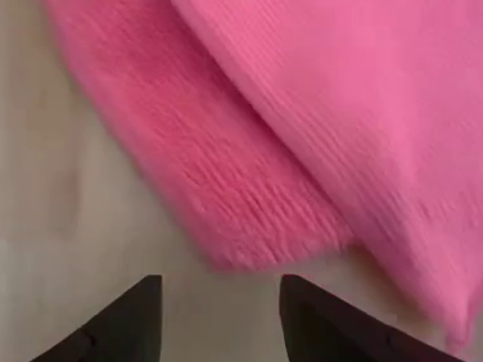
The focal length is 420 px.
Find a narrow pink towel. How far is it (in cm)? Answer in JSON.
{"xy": [244, 198], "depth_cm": 11.5}
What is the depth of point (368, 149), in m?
0.112
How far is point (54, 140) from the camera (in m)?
0.117
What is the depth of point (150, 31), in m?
0.122
